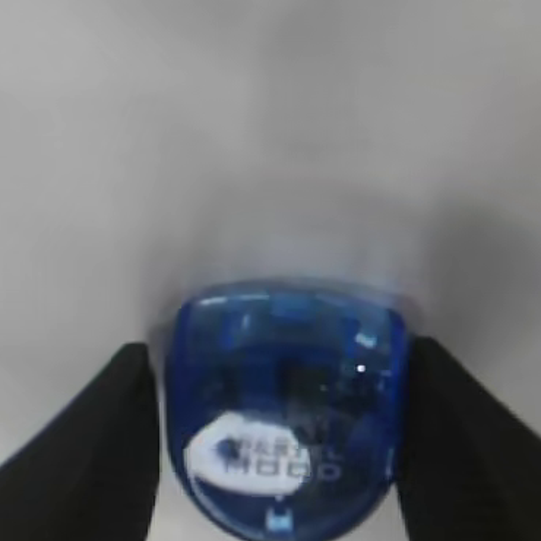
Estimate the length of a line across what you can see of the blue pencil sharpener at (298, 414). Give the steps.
True span ≈ 3.5 cm
Opposite edges: (166, 409), (400, 419)
Apparent span = √((400 − 166)² + (419 − 409)²) = 234 px
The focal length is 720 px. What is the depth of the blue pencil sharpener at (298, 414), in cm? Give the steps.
Depth = focal length × true span ÷ apparent span = 720 × 3.5 ÷ 234 = 10.8 cm
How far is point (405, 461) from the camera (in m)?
0.11
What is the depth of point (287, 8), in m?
0.10
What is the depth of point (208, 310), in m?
0.11
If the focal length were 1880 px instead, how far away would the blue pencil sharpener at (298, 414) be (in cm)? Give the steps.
Depth = focal length × true span ÷ apparent span = 1880 × 3.5 ÷ 234 = 28.1 cm
